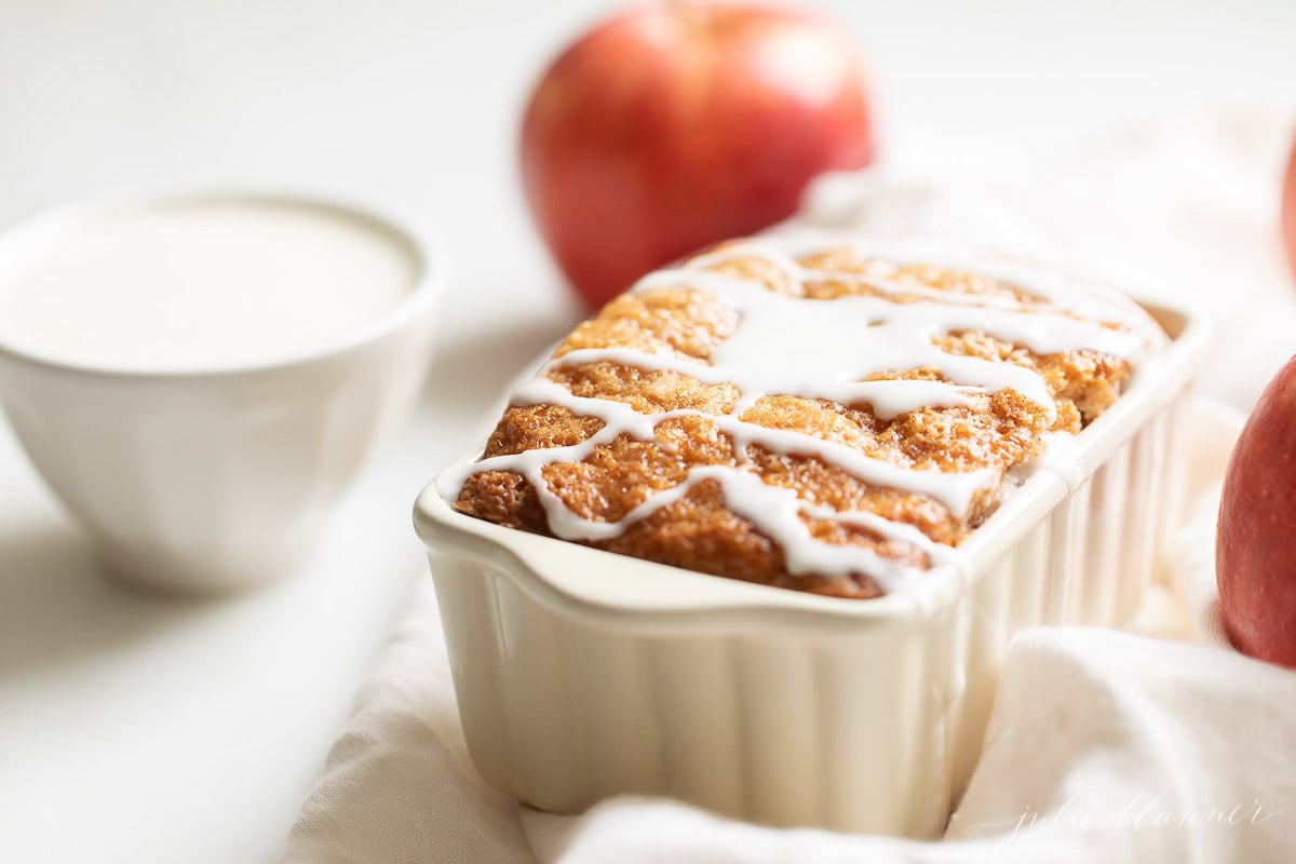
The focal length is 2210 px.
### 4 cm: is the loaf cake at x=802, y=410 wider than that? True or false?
True

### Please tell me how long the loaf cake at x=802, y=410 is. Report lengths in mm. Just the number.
144

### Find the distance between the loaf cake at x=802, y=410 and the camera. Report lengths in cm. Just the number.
43.2

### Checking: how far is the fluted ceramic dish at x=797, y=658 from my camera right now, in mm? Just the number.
392

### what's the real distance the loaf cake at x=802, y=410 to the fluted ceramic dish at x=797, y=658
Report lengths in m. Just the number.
0.060

